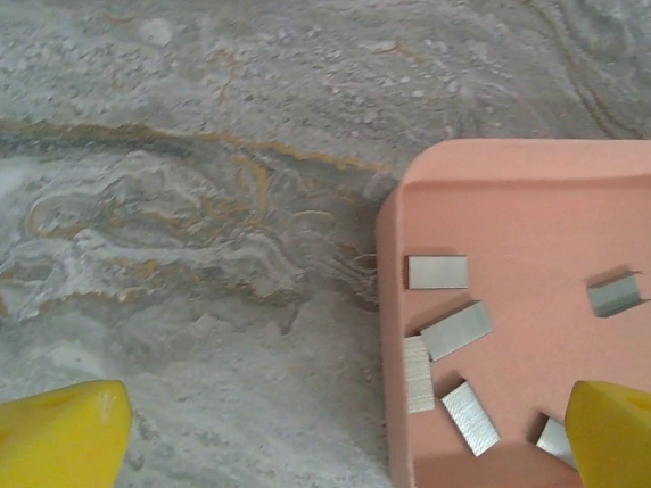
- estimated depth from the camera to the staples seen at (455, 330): 16.2 centimeters
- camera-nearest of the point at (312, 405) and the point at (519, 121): the point at (312, 405)
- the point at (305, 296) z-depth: 16.2 centimeters
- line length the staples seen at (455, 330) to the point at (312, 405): 5.8 centimeters
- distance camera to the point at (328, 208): 16.6 centimeters
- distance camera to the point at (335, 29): 17.2 centimeters
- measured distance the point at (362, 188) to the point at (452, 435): 9.8 centimeters
